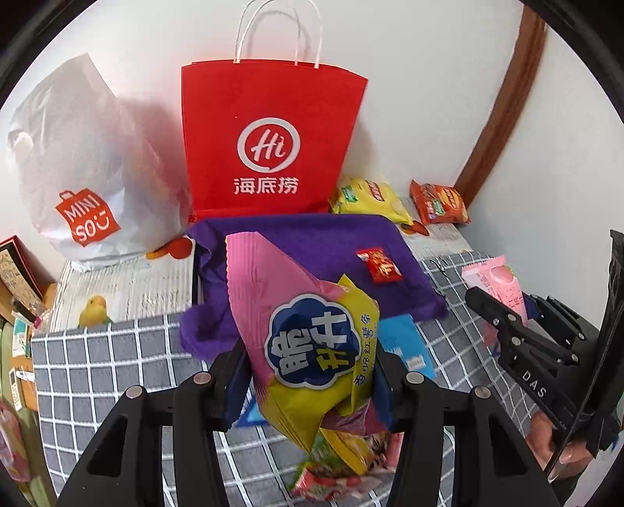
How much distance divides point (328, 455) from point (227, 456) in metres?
0.107

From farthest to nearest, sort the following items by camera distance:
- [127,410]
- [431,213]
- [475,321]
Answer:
1. [431,213]
2. [475,321]
3. [127,410]

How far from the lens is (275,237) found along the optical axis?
385 mm

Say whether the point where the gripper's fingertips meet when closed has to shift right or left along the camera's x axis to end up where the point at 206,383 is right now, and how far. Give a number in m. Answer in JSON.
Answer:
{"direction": "left", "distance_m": 0.034}

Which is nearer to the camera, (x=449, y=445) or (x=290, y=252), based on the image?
(x=449, y=445)

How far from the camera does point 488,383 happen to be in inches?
10.52

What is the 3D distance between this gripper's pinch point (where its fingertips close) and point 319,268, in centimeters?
23.5

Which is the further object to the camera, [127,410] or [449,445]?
[449,445]

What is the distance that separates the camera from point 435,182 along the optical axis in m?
0.568

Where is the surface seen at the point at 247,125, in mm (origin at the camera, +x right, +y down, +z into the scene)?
(-74, -181, 255)

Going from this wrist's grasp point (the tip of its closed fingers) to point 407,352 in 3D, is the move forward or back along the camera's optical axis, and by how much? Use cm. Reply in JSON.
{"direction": "forward", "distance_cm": 10.4}

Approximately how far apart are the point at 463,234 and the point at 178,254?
759mm

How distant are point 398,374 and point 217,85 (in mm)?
308

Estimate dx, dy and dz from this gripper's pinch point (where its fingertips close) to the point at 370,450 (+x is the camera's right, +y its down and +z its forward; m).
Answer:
(0.056, 0.123, 0.032)

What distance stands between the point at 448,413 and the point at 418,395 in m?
0.015

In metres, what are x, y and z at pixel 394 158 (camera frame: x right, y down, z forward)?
(0.198, -0.253, 0.479)

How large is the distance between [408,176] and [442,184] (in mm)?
146

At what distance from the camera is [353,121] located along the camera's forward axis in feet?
0.901

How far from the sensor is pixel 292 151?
0.986 feet

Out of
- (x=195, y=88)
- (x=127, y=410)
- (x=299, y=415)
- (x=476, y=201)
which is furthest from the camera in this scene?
(x=476, y=201)

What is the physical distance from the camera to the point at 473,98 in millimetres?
354

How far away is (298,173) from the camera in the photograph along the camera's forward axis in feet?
1.087

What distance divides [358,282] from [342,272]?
3.0 centimetres

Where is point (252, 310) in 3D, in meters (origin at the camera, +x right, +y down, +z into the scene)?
(-0.021, 0.015, 0.090)

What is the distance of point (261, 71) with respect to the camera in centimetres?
19.9

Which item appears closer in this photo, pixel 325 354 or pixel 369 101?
pixel 325 354

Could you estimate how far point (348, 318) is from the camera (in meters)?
0.085
